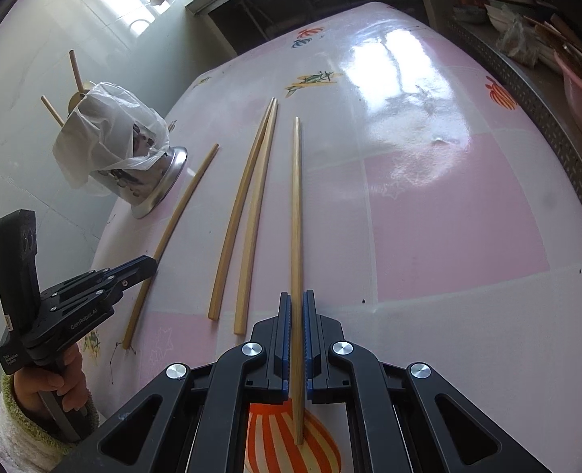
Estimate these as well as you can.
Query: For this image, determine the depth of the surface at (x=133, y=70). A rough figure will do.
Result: roughly 0.60m
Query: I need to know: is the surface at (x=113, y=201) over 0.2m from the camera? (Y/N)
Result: Y
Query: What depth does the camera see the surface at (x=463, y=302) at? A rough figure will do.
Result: roughly 0.09m
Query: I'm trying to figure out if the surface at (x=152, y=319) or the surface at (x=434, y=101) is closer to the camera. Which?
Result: the surface at (x=434, y=101)
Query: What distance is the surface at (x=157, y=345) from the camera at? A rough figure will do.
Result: roughly 0.17m
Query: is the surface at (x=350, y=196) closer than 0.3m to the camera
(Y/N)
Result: Y
